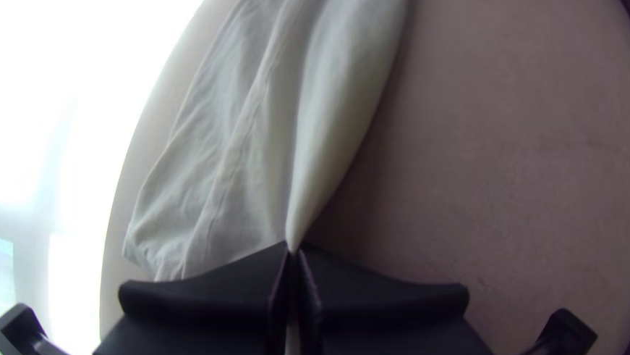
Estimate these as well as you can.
the camera and point (108, 279) less than 19 cm apart? True or false?
false
Work out how far point (162, 259) is from the camera's viewpoint. (Unit: cm) Answer in a sentence.
The camera sees point (162, 259) at a depth of 16.6 cm.
Judging from the image, how far is point (122, 206) from point (259, 64)? (Unit: cm) Answer in a sentence.
Going straight from point (122, 206) to point (259, 64) covers 28.2 cm.
Tell me how far into the scene point (139, 234) sits, measured from the camera. (Unit: cm) Answer in a sentence.
The z-distance from the camera to point (139, 234) is 19.4 cm.
distance camera point (255, 245)
(Unit: cm) Answer in a sentence.
The range from the camera to point (255, 245) is 13.2 cm.
Tell me if point (122, 206) is beyond 60 cm from the camera. True or false?
false
